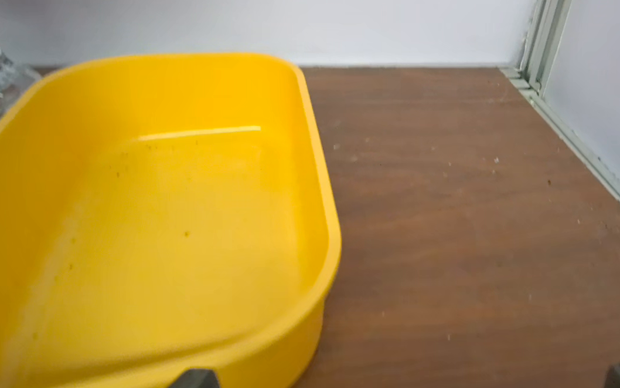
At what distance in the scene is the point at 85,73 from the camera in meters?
0.34

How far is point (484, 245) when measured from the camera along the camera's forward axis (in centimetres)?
26.4

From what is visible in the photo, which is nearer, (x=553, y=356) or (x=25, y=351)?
(x=553, y=356)

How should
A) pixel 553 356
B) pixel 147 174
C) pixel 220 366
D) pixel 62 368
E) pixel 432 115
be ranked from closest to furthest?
pixel 220 366, pixel 553 356, pixel 62 368, pixel 147 174, pixel 432 115

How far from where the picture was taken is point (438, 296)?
238 millimetres

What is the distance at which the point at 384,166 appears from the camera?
0.33 meters

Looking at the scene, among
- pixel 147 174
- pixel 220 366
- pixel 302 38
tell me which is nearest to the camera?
pixel 220 366

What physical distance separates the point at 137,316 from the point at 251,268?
0.201 feet

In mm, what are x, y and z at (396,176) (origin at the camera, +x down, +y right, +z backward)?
(-14, 75, -324)

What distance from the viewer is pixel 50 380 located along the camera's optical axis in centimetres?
22.5

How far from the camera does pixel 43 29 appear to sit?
485mm

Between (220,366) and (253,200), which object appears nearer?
(220,366)

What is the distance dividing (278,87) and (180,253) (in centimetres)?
15.3

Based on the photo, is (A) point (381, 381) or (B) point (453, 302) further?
(B) point (453, 302)

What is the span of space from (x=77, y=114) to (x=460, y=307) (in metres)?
0.31

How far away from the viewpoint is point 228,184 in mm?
323

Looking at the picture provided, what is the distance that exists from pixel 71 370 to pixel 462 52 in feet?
1.64

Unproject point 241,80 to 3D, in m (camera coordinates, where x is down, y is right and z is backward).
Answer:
(-0.094, -0.056, -0.359)

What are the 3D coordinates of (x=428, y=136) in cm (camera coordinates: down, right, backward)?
(-5.3, 11.7, -36.8)

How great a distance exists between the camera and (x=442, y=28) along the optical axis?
0.48m

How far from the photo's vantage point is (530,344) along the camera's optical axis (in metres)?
0.21

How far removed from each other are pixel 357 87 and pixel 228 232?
0.784 feet

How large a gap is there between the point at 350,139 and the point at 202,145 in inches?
5.04
